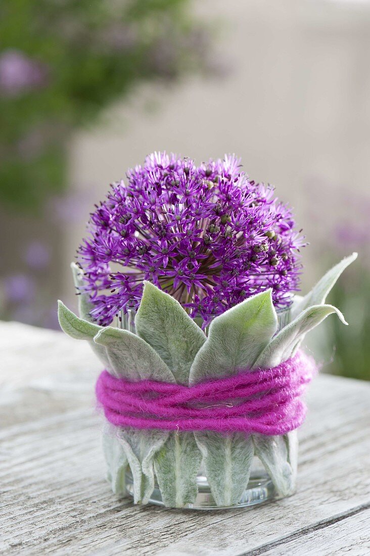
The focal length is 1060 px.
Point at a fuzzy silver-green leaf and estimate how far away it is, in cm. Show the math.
Location: (169, 331)
Edge pixels: (144, 283), (188, 383)
Size in the image = √((188 − 144)² + (383 − 283)²) = 109 px
Actual size ≈ 4.3 cm
Depth = focal length × actual size ÷ size in the image = 1060 × 4.3 ÷ 109 = 41.8 cm
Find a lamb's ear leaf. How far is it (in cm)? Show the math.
Location: (222, 362)
Edge pixels: (220, 505), (245, 300)
Size in the image = √((245 − 220)² + (505 − 300)²) = 207 px
Actual size ≈ 8.2 cm
Depth = focal length × actual size ÷ size in the image = 1060 × 8.2 ÷ 207 = 42.0 cm
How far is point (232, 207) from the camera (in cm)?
42.8
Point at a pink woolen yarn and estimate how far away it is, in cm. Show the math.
Location: (213, 401)
Edge pixels: (103, 407), (299, 396)
Size in the image = √((299 − 103)² + (407 − 396)²) = 196 px
Actual size ≈ 8.0 cm
Depth = focal length × actual size ÷ size in the image = 1060 × 8.0 ÷ 196 = 43.3 cm
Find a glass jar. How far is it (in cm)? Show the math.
Location: (258, 471)
Edge pixels: (133, 309), (241, 506)
Size in the image = √((241 − 133)² + (506 − 309)²) = 225 px
Actual size ≈ 9.3 cm
Depth = focal length × actual size ÷ size in the image = 1060 × 9.3 ÷ 225 = 43.8 cm
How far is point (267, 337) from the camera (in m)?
0.422
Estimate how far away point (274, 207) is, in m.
0.444
